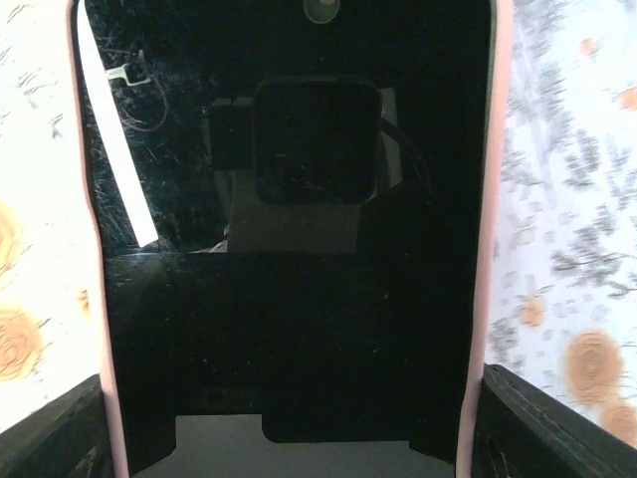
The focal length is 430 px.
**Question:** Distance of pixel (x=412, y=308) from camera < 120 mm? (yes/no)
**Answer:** yes

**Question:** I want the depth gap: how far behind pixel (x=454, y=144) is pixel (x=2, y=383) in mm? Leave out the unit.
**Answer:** 75

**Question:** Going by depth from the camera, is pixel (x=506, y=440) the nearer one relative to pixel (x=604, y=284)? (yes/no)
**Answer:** yes

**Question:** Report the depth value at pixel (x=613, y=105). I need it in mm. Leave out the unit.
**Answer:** 255

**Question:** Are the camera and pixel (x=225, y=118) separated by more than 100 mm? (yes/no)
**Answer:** no

